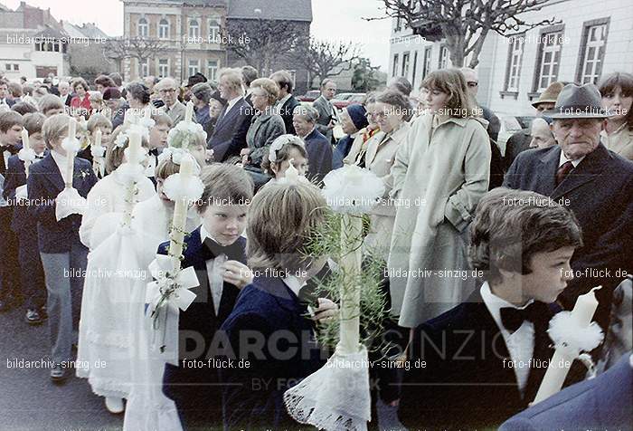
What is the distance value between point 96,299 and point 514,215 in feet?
4.15

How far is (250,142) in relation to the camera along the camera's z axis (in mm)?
2475

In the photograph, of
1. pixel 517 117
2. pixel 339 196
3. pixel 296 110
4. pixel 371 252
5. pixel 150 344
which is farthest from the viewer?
pixel 296 110

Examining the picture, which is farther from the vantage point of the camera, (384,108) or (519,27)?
(384,108)

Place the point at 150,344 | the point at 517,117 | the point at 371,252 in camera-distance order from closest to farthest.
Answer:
the point at 371,252, the point at 150,344, the point at 517,117

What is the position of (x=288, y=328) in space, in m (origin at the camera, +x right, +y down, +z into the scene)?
(-0.06, 0.22, 1.08)

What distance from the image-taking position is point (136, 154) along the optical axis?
4.56 feet

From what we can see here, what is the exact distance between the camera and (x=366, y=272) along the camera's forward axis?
3.41ft

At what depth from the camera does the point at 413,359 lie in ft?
4.15

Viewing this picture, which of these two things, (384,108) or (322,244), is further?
(384,108)

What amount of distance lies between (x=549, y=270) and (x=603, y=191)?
50cm

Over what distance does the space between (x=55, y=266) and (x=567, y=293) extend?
62.6 inches

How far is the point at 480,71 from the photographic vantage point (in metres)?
2.06

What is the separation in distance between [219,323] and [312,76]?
3.54 ft

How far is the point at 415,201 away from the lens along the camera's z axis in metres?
1.88

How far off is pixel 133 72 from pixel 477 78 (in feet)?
4.33

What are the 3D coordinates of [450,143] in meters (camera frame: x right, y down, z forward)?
(0.46, -0.25, 1.84)

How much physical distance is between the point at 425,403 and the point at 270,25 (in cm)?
120

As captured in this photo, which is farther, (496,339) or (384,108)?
(384,108)

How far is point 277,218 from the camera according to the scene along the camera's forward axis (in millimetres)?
1074

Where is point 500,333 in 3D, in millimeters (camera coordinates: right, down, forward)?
(390, 250, 1144)

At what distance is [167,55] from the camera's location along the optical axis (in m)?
1.84

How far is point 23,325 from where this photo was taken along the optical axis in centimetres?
191
